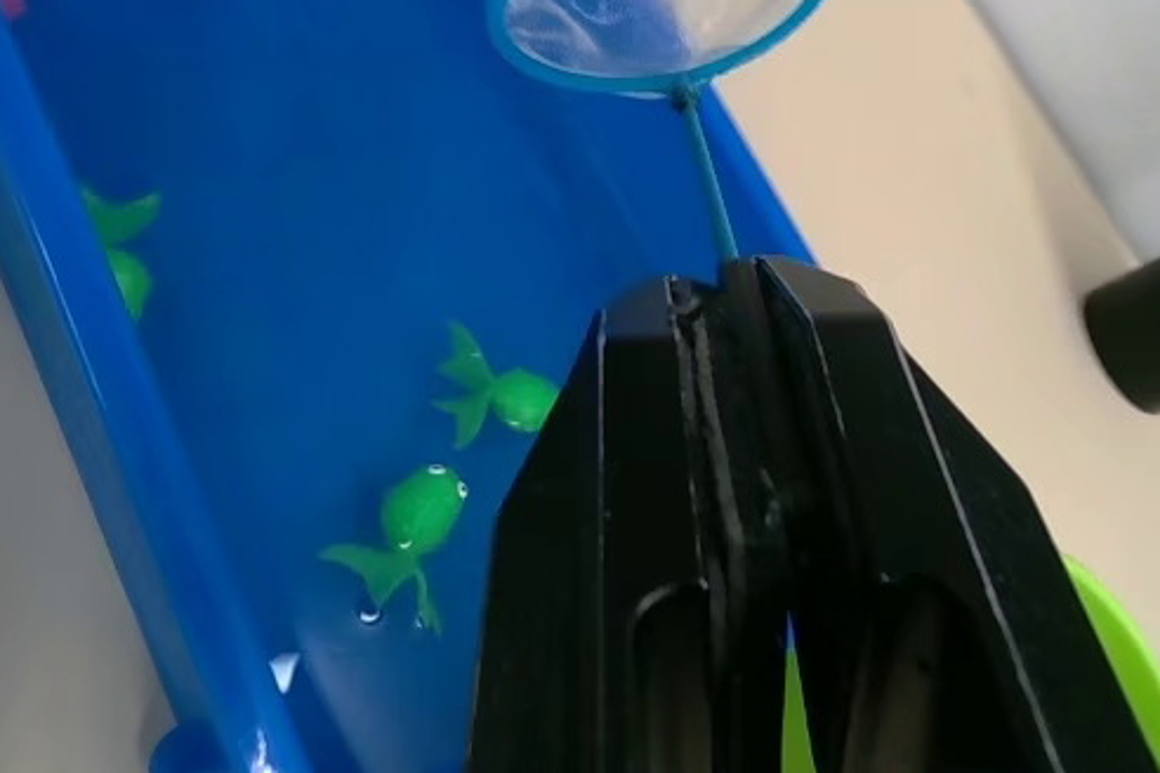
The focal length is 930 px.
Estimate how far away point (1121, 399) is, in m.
0.517
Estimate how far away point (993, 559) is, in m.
0.059
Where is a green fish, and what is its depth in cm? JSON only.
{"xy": [420, 507], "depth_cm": 22.9}
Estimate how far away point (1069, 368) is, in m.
0.503
